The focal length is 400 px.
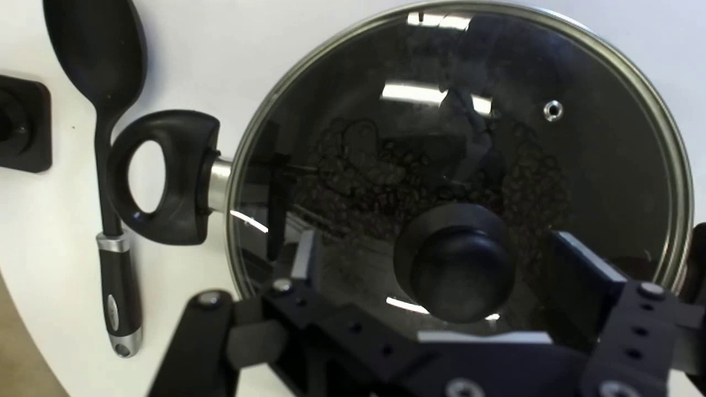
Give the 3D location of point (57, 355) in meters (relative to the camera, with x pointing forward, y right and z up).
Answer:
(0.402, -0.293, -0.155)

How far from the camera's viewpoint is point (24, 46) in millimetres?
327

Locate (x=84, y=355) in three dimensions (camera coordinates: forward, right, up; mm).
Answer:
(400, -265, -155)

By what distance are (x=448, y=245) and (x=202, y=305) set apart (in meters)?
0.114

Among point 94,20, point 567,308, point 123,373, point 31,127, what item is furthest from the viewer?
point 123,373

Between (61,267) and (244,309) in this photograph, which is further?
(61,267)

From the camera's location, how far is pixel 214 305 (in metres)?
0.105

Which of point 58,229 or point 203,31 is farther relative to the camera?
point 58,229

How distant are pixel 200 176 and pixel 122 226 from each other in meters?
0.156

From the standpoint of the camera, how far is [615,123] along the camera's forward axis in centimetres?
22.0

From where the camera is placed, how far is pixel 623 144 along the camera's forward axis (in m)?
0.222

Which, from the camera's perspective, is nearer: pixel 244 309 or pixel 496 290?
pixel 244 309

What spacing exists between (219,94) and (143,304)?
0.212m

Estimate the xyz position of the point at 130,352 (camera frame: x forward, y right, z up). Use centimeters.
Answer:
(37.9, -20.8, -14.3)

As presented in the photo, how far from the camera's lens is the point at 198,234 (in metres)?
0.250

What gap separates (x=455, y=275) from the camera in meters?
0.183

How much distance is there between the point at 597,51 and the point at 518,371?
0.181 m

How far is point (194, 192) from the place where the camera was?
0.771 ft

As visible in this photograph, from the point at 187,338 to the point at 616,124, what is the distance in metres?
0.232

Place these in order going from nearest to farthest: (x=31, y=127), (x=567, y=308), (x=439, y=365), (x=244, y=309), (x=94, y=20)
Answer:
(x=439, y=365), (x=244, y=309), (x=567, y=308), (x=94, y=20), (x=31, y=127)

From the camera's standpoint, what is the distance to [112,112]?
0.311 metres

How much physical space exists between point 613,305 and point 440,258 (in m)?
0.078

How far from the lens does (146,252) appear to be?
0.365 meters
